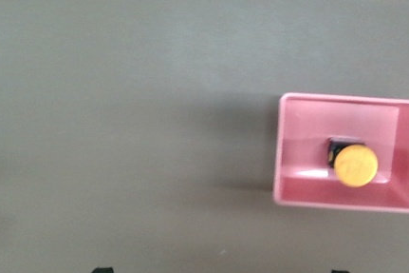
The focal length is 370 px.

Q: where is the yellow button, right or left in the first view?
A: right
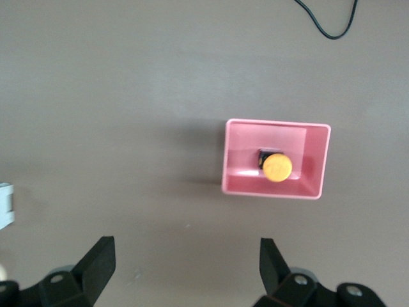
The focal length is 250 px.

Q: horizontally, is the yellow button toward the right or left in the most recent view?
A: right
